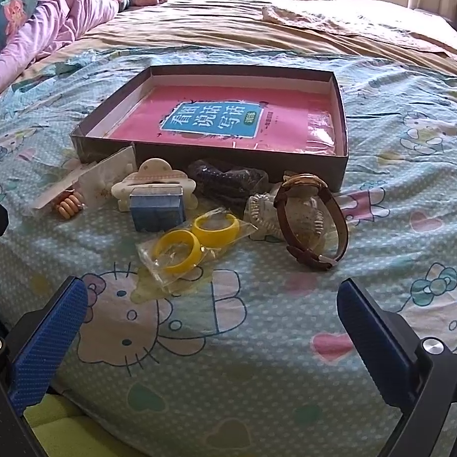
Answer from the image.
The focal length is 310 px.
Prompt: When painting this scene from back to front, would the pink booklet be painted before the wristwatch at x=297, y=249?
Response: yes

Prompt: Would the shallow dark box at x=91, y=145 sit on the left once the photo is rotated through 180 degrees?
Response: no

